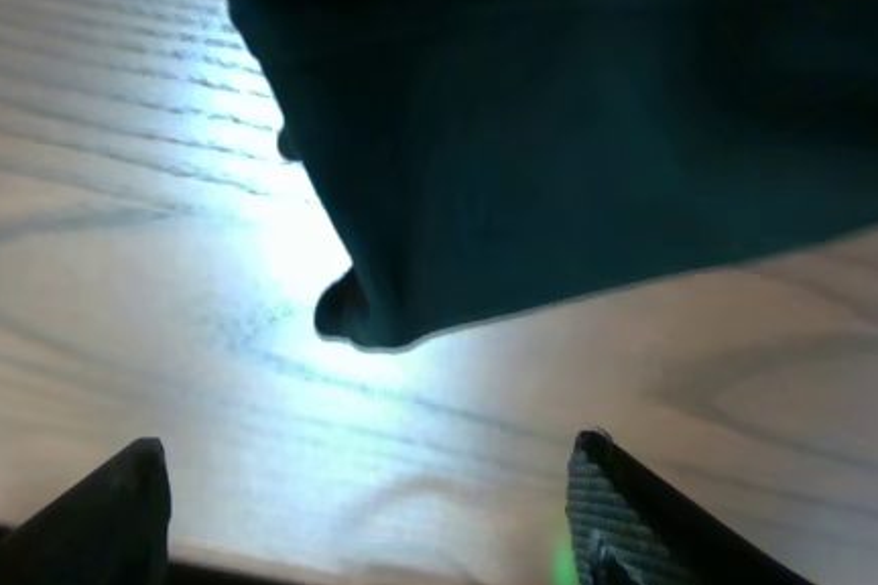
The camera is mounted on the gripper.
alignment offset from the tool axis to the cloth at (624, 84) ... right by 2.3 in, up by 1.7 in
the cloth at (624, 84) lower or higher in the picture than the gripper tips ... higher
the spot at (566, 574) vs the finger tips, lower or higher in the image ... lower
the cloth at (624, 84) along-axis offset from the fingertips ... 3.0 in
